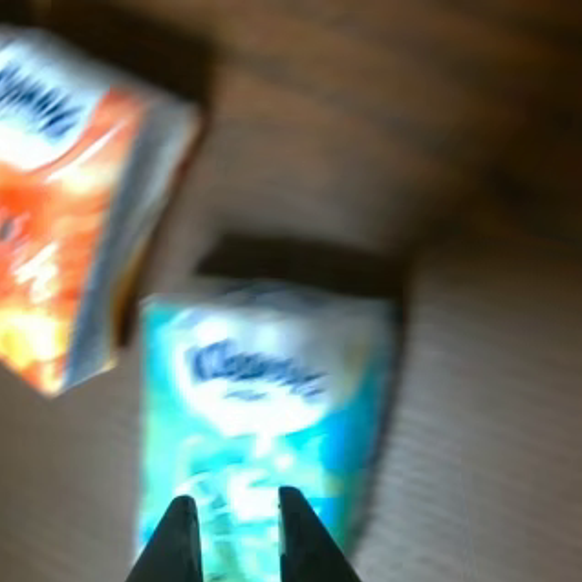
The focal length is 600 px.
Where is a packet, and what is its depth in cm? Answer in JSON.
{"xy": [269, 354], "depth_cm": 11.9}
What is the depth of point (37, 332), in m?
0.136
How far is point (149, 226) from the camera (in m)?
0.146
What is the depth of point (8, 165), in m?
0.126
